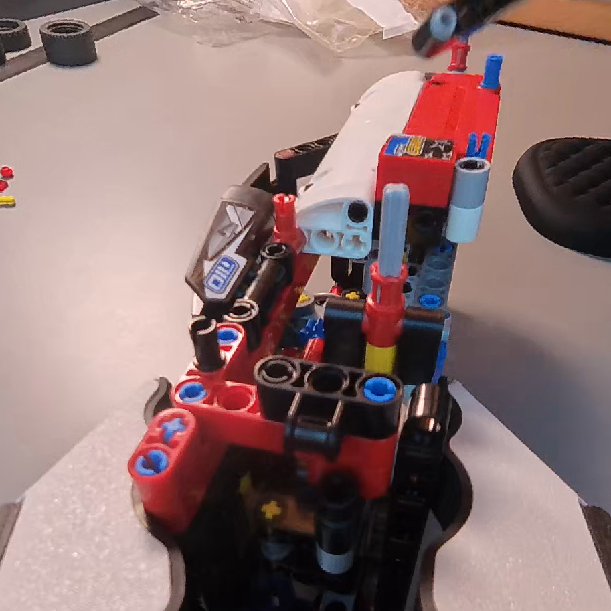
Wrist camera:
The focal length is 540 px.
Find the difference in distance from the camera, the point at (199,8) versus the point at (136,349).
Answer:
0.368 m
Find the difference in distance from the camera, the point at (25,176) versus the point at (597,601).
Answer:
0.310 m
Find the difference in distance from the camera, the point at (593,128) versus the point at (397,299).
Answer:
0.375 m
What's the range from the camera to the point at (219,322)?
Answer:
0.111 m
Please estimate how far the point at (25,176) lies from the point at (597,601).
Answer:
0.398 m
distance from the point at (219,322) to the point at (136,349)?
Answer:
0.159 m
